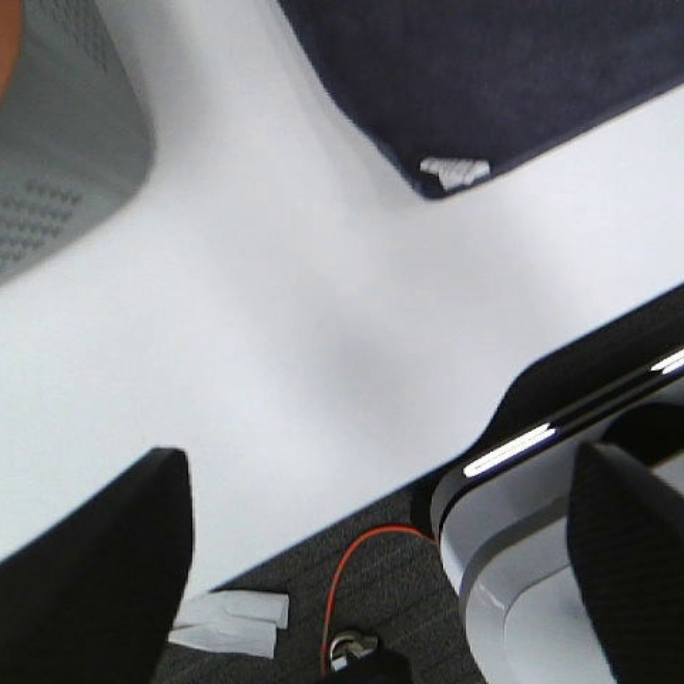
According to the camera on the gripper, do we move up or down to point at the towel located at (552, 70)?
Up.
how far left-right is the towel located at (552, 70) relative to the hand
Right 3.7 inches.
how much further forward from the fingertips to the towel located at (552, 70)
About 11.2 inches.
